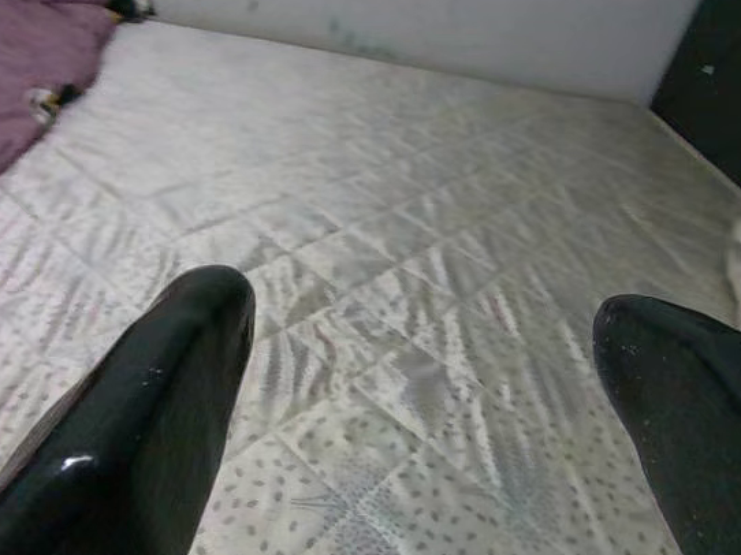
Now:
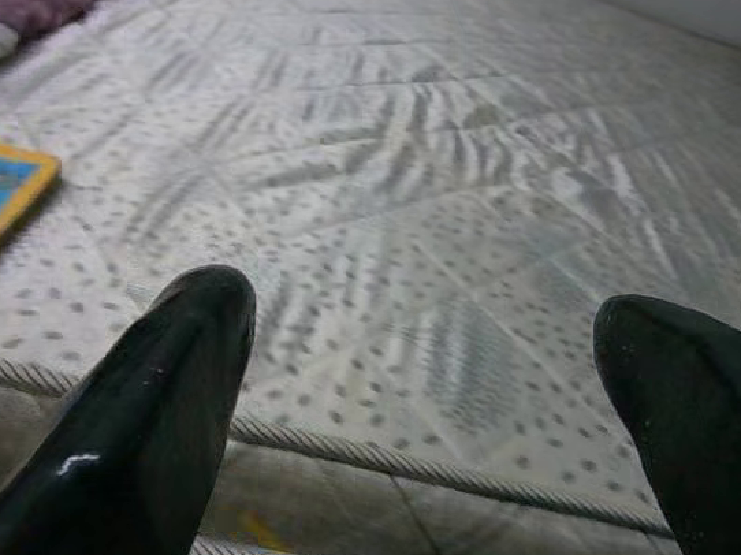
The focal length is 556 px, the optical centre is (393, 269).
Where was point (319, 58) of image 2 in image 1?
[128, 275]
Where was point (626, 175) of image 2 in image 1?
[461, 339]
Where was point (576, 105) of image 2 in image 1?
[417, 249]
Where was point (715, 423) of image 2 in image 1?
on the gripper
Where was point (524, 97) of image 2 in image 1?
[359, 258]
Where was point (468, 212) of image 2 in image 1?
[269, 467]
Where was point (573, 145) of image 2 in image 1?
[405, 314]
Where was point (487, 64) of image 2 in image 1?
[323, 219]
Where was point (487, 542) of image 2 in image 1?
out of view
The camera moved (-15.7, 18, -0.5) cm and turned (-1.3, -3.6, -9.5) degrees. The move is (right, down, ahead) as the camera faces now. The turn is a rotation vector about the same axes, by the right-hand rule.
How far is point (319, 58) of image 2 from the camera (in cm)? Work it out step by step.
Match in image 1: (128, 275)
Lens distortion: small
Without the rotation = (128, 275) rotated by (1.3, 3.6, 9.5) degrees = (173, 223)
Disparity in y = 223 - 58 = 165 px
Pixels from centre = 223 - 269 = -46 px
Depth = (focal length * move down - pixels from centre * move ahead) / disparity = (556 * 18 - (-46) * (-0.5)) / 165 = (10008 - 23) / 165 = 9985 / 165 = 60.5 cm
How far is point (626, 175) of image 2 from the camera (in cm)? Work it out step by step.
Match in image 1: (461, 339)
Lens distortion: small
Without the rotation = (461, 339) rotated by (1.3, 3.6, 9.5) degrees = (485, 340)
Disparity in y = 340 - 175 = 165 px
Pixels from centre = 340 - 269 = 71 px
Depth = (focal length * move down - pixels from centre * move ahead) / disparity = (556 * 18 - 71 * (-0.5)) / 165 = (10008 - (-35.5)) / 165 = 10043.5 / 165 = 60.9 cm
